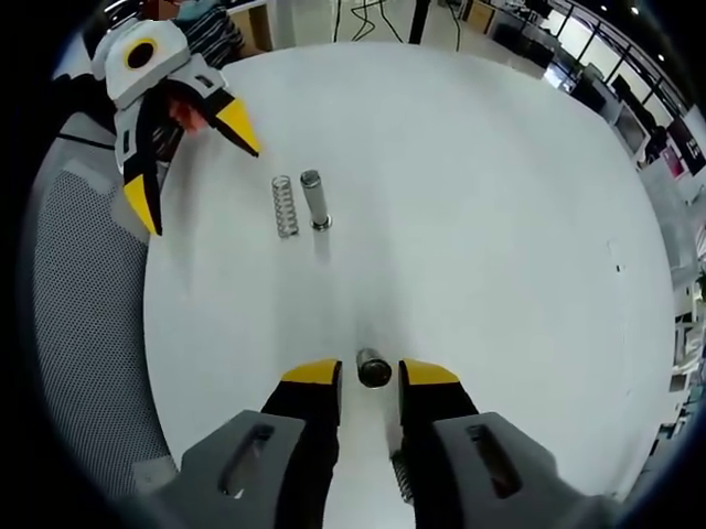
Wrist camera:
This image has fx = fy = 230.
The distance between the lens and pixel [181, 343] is 14 centimeters.
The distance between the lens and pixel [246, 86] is 24 centimeters.
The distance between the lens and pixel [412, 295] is 16 centimeters.
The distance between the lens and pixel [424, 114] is 23 centimeters.
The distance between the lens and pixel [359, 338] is 15 centimeters.
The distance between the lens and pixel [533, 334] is 16 centimeters.
